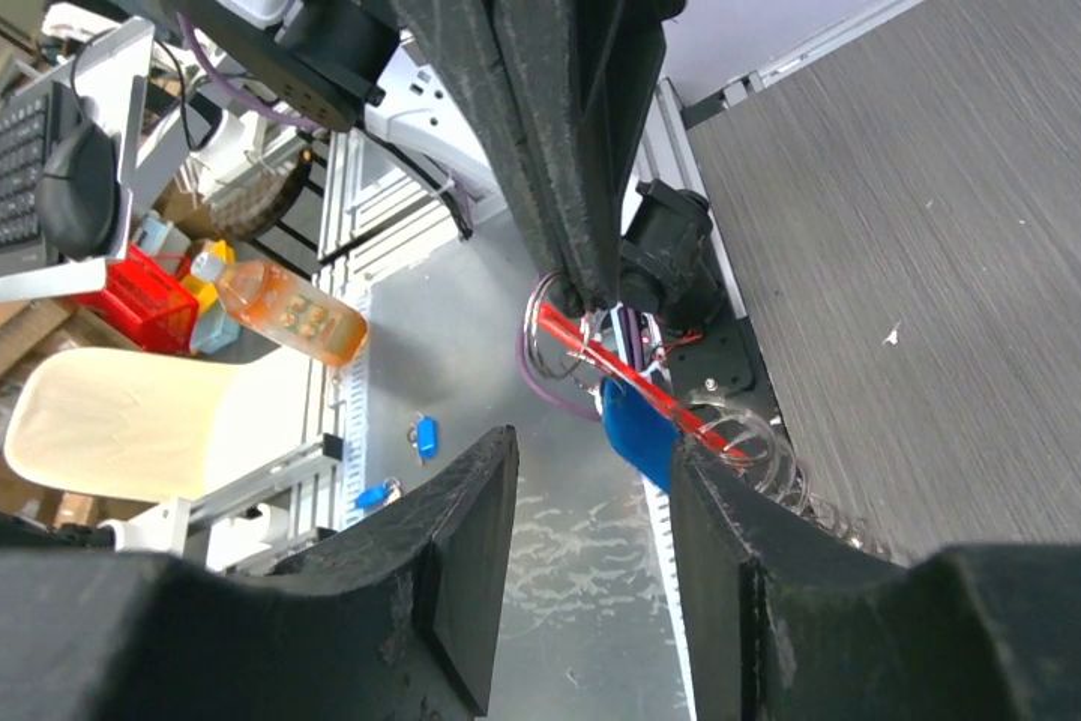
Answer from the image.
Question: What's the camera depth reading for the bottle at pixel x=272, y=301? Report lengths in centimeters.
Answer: 72.6 centimeters

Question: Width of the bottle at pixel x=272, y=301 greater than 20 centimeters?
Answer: no

